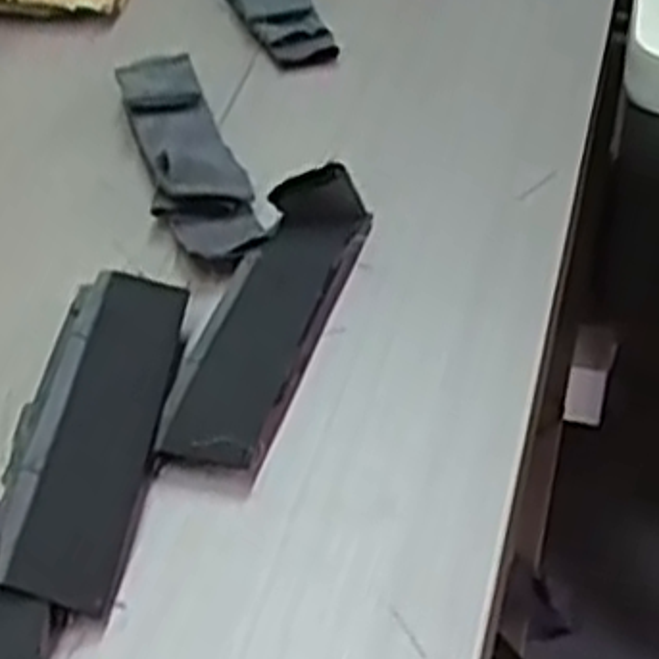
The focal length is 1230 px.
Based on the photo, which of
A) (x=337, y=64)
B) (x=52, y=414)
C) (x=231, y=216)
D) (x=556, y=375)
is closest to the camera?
(x=52, y=414)

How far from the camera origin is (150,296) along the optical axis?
576mm

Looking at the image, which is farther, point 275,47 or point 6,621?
point 275,47

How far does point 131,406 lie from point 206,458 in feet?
0.133

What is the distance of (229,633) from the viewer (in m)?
0.452

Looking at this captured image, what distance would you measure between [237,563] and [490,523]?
0.334 ft

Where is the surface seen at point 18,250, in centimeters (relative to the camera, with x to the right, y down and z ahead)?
(-16.0, -4.0, 63.9)

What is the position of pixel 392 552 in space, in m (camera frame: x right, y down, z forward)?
(0.025, 0.087, 0.479)

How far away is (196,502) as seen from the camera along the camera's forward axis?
1.647ft

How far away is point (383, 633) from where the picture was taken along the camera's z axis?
45.3 centimetres

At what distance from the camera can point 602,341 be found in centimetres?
130.8

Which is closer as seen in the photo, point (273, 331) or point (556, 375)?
point (273, 331)

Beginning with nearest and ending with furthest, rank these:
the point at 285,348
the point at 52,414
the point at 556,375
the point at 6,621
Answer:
1. the point at 6,621
2. the point at 52,414
3. the point at 285,348
4. the point at 556,375

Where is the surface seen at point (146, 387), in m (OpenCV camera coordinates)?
(-0.079, 0.025, 0.534)

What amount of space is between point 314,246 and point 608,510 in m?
0.887

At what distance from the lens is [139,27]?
844 mm

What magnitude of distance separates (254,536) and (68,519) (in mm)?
73

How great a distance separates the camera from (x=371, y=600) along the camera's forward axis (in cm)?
46.4

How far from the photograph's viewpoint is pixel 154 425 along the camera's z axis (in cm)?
52.2

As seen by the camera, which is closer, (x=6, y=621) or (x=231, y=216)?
(x=6, y=621)

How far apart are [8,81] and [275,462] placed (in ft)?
1.222

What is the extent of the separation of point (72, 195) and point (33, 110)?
100mm

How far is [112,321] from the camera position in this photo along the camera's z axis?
553mm
